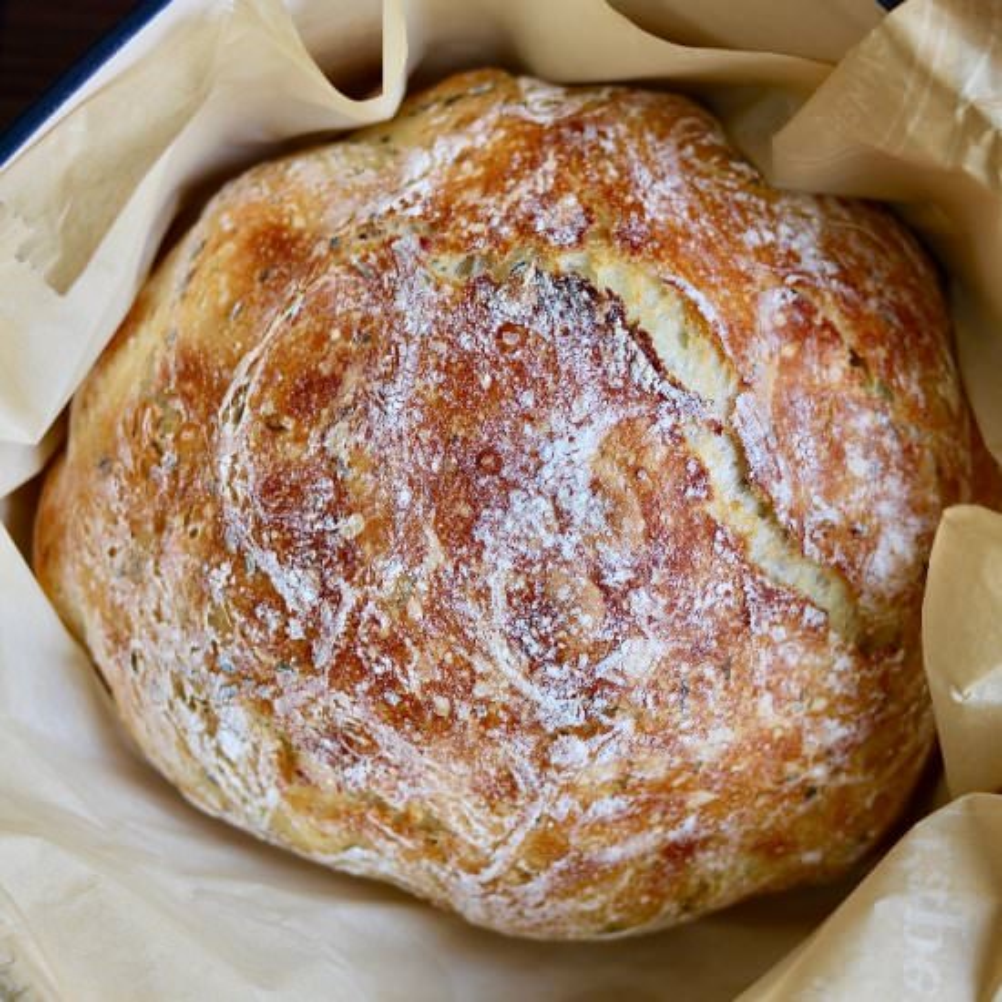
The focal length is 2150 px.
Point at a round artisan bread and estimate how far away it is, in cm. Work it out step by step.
Pixel: (523, 509)
Endpoints: (64, 458), (924, 560)
Size in pixels = √((924 - 64)² + (560 - 458)²) = 866 px
Real size ≈ 20.5 cm
Depth = focal length × real size / size in pixels = 2150 × 20.5 / 866 = 50.9 cm
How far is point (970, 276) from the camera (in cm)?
52.8
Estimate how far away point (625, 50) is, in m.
0.52
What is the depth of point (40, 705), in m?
0.56
